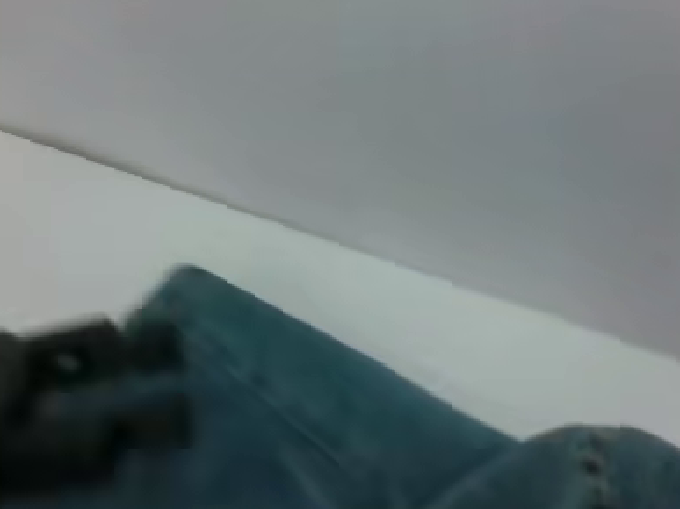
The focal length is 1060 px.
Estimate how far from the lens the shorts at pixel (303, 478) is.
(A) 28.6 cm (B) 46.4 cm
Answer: (B) 46.4 cm
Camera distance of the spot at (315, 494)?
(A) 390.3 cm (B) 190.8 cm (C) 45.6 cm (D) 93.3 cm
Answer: (C) 45.6 cm
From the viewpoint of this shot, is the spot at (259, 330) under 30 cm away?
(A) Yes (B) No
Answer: (B) No
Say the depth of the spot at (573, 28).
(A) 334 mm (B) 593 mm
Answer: (A) 334 mm
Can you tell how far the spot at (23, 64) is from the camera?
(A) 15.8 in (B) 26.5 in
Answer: (B) 26.5 in
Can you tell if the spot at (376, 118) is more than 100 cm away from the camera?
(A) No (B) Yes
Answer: (A) No
